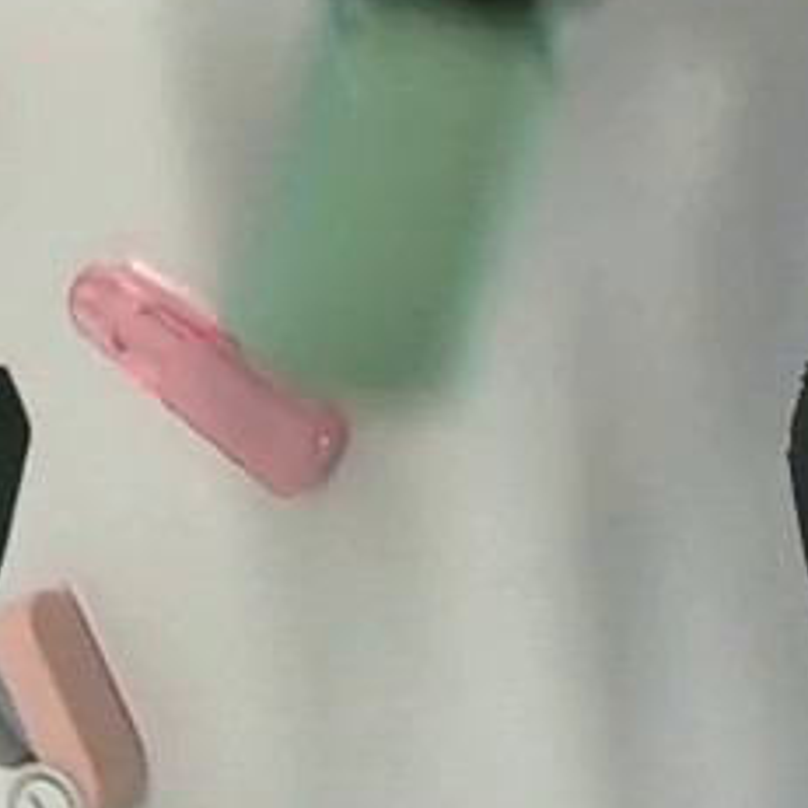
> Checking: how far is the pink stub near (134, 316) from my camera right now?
~14.4 inches
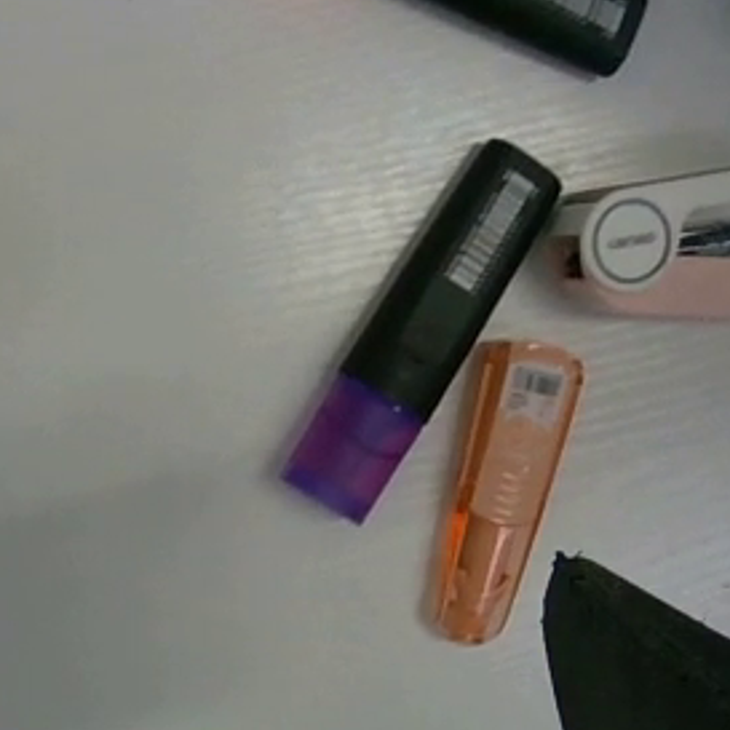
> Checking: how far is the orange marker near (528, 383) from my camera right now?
~10.8 inches
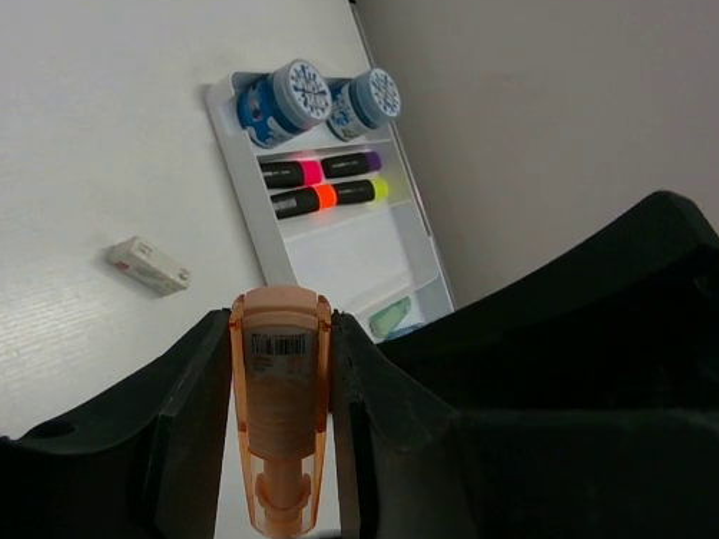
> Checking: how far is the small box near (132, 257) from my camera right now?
~15.8 inches
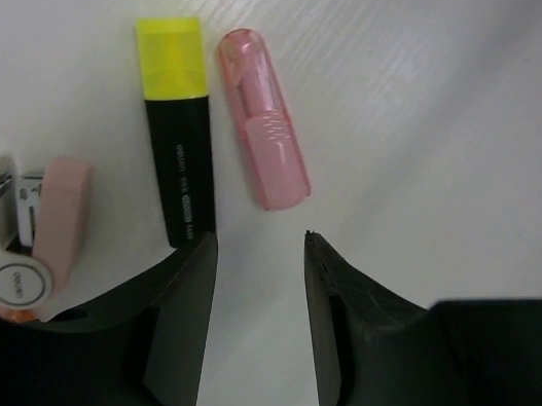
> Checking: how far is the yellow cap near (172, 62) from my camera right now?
~6.4 inches
